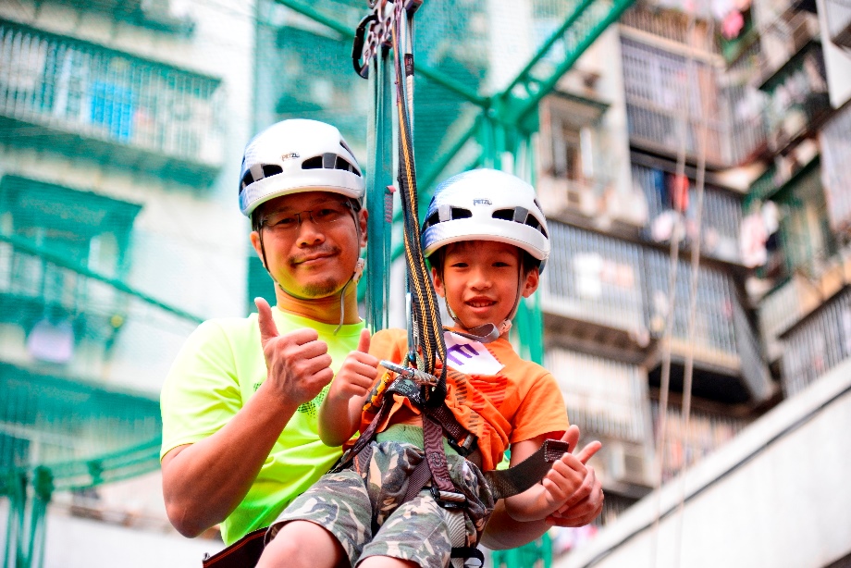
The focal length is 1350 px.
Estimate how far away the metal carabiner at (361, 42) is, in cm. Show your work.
Edge pixels: (370, 14), (360, 76)
Actual size: about 17.7 cm
Apparent size = sqrt((370 - 360)^2 + (76 - 14)^2) = 63 px
Distance from the camera = focal length * actual size / apparent size = 1350 * 17.7 / 63 = 379.3 cm
